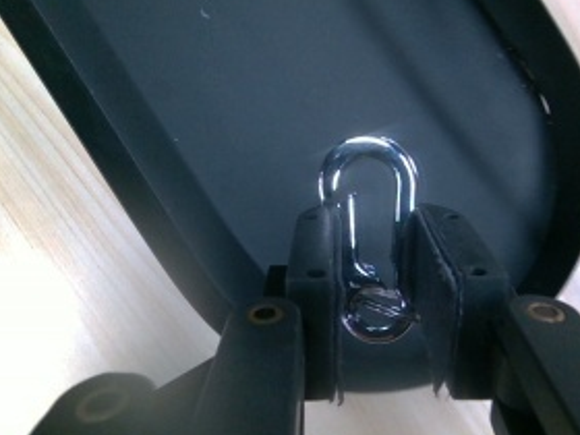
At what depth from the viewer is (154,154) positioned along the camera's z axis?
0.612 feet

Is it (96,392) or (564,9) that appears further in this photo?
(564,9)

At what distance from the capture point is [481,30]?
16.9cm

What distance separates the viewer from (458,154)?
171mm

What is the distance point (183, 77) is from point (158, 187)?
0.148ft

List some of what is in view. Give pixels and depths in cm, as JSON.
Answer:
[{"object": "black oval tray", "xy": [313, 69], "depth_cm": 17.8}, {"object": "silver snap hook", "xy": [367, 189], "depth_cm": 17.5}]

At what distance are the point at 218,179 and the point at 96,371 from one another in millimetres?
91

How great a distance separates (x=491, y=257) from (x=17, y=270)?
0.19m

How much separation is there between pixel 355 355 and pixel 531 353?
0.386ft

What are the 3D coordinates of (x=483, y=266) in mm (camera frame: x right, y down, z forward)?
(34, 8, 75)

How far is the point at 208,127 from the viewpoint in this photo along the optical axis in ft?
0.60

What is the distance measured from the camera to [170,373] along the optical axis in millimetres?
185

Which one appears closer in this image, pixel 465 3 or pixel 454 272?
pixel 454 272

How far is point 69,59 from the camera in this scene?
7.52 inches

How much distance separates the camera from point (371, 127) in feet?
0.58

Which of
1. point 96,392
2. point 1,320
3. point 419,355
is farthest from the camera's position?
point 1,320

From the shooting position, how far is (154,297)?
0.19 metres

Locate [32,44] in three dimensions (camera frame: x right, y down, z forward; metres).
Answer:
(-0.104, -0.070, 0.193)
